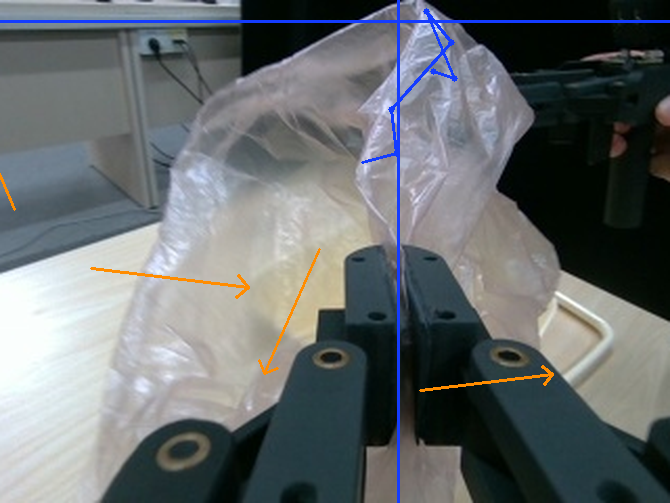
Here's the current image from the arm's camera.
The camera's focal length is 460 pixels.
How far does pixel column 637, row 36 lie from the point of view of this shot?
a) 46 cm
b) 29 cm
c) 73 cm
b
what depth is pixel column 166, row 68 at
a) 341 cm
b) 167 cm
b
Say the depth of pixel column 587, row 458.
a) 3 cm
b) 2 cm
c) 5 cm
c
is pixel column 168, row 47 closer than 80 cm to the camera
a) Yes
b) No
b
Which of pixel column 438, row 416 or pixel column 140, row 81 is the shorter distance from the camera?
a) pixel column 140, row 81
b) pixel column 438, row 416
b
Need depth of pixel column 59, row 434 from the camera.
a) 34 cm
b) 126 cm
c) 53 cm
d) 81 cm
a
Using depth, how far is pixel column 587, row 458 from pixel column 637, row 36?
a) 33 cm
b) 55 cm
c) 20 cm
a
